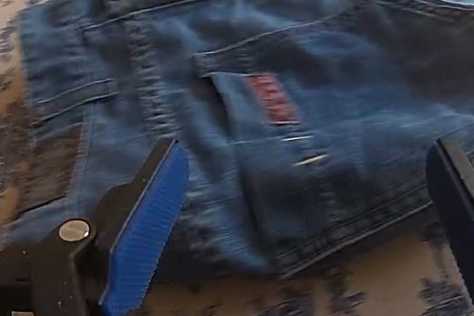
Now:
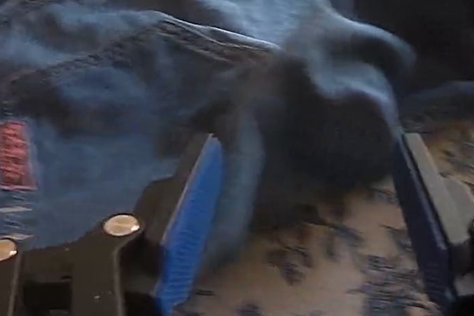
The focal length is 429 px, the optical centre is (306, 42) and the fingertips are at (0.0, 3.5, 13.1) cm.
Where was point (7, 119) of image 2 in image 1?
[252, 73]
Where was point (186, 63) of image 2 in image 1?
[408, 28]
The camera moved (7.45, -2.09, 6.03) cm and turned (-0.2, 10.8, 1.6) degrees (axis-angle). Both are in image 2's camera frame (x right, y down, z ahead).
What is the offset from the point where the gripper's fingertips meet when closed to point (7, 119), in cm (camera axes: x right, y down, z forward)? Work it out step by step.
Same point in image 1: (252, 73)
Lens distortion: too large to triangulate
Depth by eye ≈ 17.7 cm
Right of the camera ≈ -15.2 cm
Down from the camera ≈ 3.9 cm
Offset = (right, down, depth) − fingertips = (-15.2, 3.9, 17.7) − (0.0, 3.5, 13.1) = (-15.2, 0.4, 4.6) cm
Between the fingers? no
